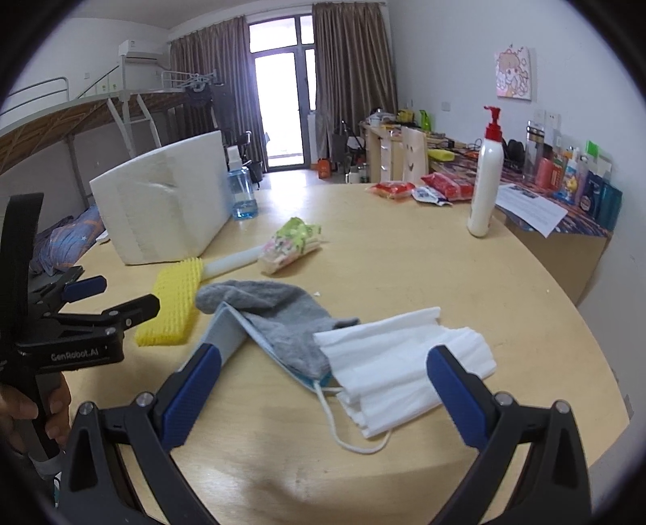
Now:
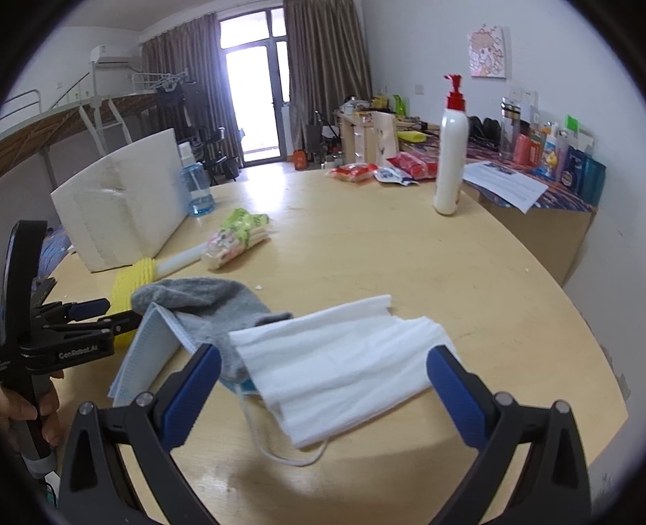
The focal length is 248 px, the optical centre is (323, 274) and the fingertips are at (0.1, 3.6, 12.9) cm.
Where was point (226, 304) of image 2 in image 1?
[287, 307]
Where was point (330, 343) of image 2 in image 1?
[396, 346]
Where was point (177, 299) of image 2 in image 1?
[245, 300]
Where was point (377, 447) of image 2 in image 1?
[432, 435]
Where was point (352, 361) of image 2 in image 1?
[417, 361]
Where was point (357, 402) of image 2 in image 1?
[421, 396]
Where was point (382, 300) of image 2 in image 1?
[434, 311]
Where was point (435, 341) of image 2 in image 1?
[477, 347]
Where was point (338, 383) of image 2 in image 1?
[408, 379]
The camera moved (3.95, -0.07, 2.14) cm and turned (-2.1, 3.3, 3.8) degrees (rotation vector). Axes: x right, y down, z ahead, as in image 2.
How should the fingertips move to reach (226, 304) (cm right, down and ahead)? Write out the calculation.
In image 1: (287, 307)
Lens distortion: too large to triangulate
Depth by eye ~ 19.8 cm
Right of the camera ~ -8.2 cm
Down from the camera ~ 2.5 cm
From the fingertips = (right, down, depth) - fingertips = (-8.2, 2.5, 19.8) - (0.1, 3.6, 12.9) = (-8.3, -1.1, 6.9) cm
Would closing now pinch that exact spot? no
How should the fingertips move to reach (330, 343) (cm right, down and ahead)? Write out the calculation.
In image 1: (396, 346)
Lens distortion: too large to triangulate
Depth by eye ~ 13.7 cm
Right of the camera = (x - centre x) * depth / focal length = (330 - 323) * 13.7 / 248 = 0.4 cm
Down from the camera = (y - centre y) * depth / focal length = (343 - 274) * 13.7 / 248 = 3.8 cm
From the fingertips = (right, down, depth) - fingertips = (0.4, 3.8, 13.7) - (0.1, 3.6, 12.9) = (0.3, 0.2, 0.8) cm
Would closing now pinch that exact spot? maybe
